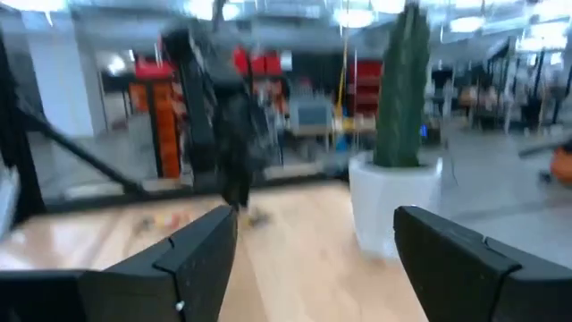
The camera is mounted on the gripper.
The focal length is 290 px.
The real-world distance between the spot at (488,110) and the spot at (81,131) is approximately 21.0 ft.
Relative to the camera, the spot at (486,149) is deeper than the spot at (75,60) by 2.4 ft.
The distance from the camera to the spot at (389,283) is 1.3 ft.
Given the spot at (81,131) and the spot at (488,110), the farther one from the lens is the spot at (488,110).
